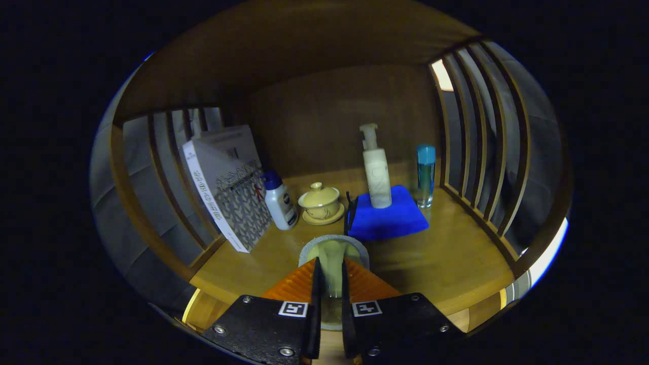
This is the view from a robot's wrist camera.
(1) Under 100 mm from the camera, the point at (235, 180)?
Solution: Nope
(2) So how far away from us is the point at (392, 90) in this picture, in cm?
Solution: 28.2 cm
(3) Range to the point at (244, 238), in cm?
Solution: 26.8 cm
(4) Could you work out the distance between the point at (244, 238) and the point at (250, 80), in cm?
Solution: 36.9 cm
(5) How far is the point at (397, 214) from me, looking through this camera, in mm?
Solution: 275 mm
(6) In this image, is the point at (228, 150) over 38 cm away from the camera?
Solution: Nope
